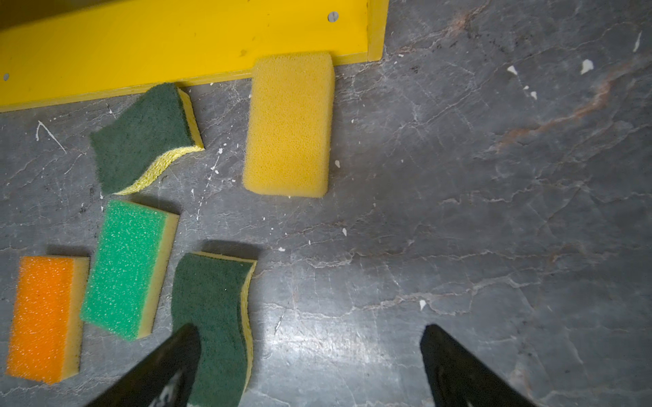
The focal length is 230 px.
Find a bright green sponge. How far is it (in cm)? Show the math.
Pixel: (139, 229)
Opposite edges: (94, 262), (163, 279)
Size in the image = sqrt((163 - 94)^2 + (279 - 262)^2) = 71 px
Actual size ≈ 7.0 cm
Distance = focal length * actual size / size in the image = 230 * 7.0 / 71 = 22.7 cm
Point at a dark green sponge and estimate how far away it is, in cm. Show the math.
Pixel: (152, 133)
Opposite edges: (96, 171), (191, 109)
Size in the image = sqrt((191 - 96)^2 + (171 - 109)^2) = 113 px
Actual size ≈ 11.6 cm
Distance = focal length * actual size / size in the image = 230 * 11.6 / 113 = 23.6 cm
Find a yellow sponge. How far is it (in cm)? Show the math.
Pixel: (293, 85)
Opposite edges: (284, 195), (294, 54)
Size in the image = sqrt((294 - 284)^2 + (195 - 54)^2) = 141 px
Actual size ≈ 11.4 cm
Distance = focal length * actual size / size in the image = 230 * 11.4 / 141 = 18.6 cm
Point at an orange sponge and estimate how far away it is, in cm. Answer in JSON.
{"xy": [46, 325], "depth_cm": 23.5}
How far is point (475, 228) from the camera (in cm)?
17.6
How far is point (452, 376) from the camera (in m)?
0.080
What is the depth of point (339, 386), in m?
0.187
